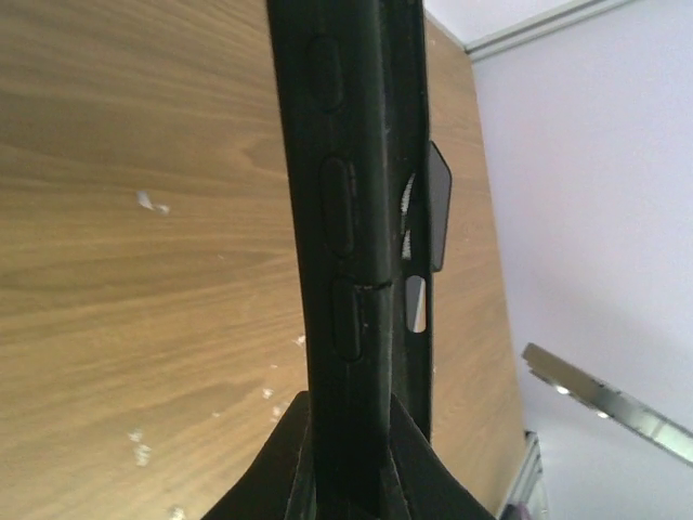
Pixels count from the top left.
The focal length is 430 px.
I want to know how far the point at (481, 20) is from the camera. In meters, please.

It's roughly 0.673 meters from the lens.

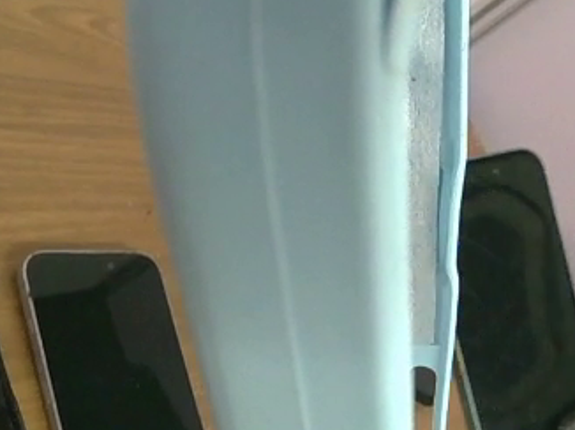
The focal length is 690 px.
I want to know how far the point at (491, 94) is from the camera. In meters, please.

It's roughly 0.811 meters from the lens.

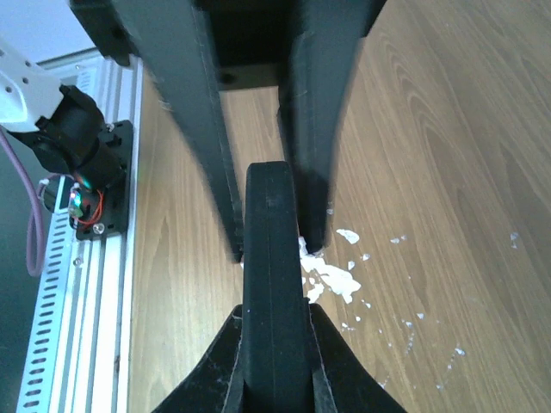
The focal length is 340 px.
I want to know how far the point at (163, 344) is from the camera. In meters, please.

It's roughly 0.376 meters from the lens.

